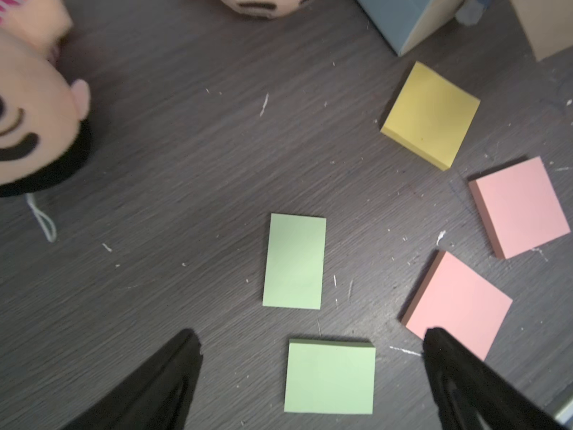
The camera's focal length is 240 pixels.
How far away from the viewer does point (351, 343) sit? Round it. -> 21 centimeters.
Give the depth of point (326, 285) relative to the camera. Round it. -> 22 centimeters.
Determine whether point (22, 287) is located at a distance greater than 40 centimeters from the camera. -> No.
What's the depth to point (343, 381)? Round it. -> 20 centimeters.
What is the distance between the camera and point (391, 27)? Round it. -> 22 centimeters.
